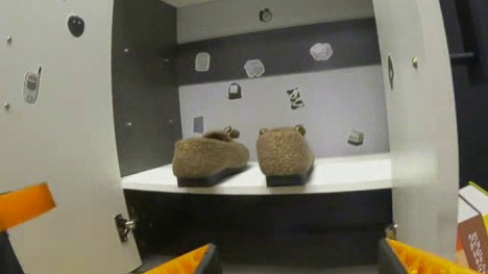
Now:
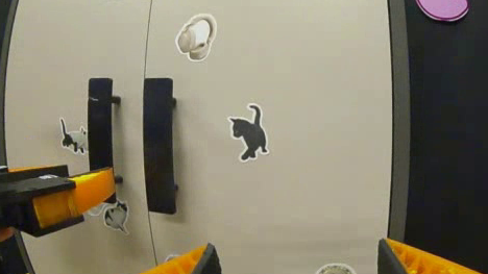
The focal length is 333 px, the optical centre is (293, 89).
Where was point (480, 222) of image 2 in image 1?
out of view
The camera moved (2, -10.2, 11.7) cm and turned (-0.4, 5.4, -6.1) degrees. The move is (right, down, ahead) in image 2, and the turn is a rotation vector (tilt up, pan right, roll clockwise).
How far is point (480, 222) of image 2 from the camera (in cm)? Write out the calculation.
Match in image 1: out of view, so can't triangulate
Depth ≈ 65.7 cm
